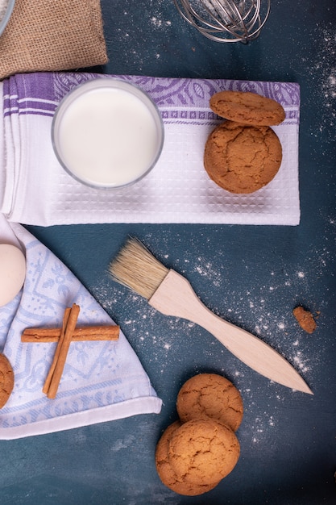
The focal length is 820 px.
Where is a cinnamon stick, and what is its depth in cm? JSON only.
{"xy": [64, 351], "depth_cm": 66.5}
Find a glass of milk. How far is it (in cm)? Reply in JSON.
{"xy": [107, 133], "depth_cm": 62.1}
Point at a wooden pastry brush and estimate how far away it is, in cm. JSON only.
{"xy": [194, 310], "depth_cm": 68.3}
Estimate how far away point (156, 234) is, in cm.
69.1
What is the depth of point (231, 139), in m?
0.635
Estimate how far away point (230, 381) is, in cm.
69.4
